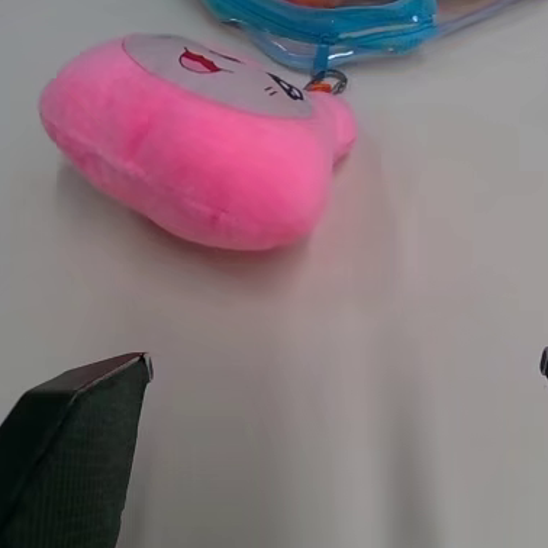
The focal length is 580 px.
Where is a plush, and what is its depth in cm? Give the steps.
Position in the image: (181, 129)
Opposite edges: (51, 81), (326, 194)
Span in pixels = √((326 − 51)² + (194 − 81)²) = 297 px
Real span ≈ 9.0 cm
Distance = focal length × real span ÷ span in pixels = 580 × 9.0 ÷ 297 = 17.6 cm
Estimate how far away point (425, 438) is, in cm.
17.7
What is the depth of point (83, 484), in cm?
7.2
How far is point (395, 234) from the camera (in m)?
0.219
